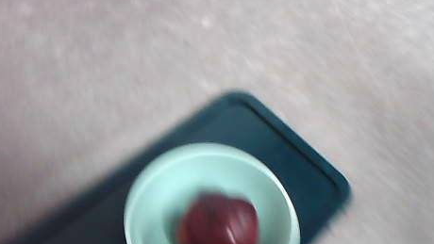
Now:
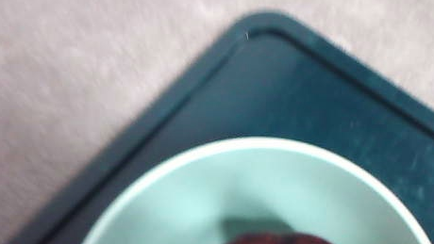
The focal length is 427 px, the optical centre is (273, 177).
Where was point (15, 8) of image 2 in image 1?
[100, 68]
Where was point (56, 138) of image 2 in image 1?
[115, 140]
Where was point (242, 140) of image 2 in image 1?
[216, 149]
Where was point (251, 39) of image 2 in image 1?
[229, 105]
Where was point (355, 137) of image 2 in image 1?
[278, 165]
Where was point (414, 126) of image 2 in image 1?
[312, 164]
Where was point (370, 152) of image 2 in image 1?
[285, 174]
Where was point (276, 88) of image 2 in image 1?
[239, 132]
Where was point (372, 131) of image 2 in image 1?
[288, 163]
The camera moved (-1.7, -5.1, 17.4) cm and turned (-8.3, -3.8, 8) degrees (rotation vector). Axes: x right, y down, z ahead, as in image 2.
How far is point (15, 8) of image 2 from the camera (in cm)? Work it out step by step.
In image 1: (100, 68)
Lens distortion: small
Without the rotation = (100, 68) rotated by (8.3, 3.8, -8) degrees = (107, 27)
Shift in x = 107 - 15 = 92 px
Pixels from centre = 107 - 273 = -166 px
Depth = (focal length * move right - pixels from centre * move ahead) / shift = (427 * (-1.7) - (-166) * 17.4) / 92 = (-725.9 - (-2888.4)) / 92 = 2162.5 / 92 = 23.5 cm
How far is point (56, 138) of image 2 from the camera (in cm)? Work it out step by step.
In image 1: (115, 140)
Lens distortion: small
Without the rotation = (115, 140) rotated by (8.3, 3.8, -8) degrees = (136, 99)
Shift in x = 136 - 56 = 80 px
Pixels from centre = 136 - 273 = -137 px
Depth = (focal length * move right - pixels from centre * move ahead) / shift = (427 * (-1.7) - (-137) * 17.4) / 80 = (-725.9 - (-2383.8)) / 80 = 1657.9 / 80 = 20.7 cm
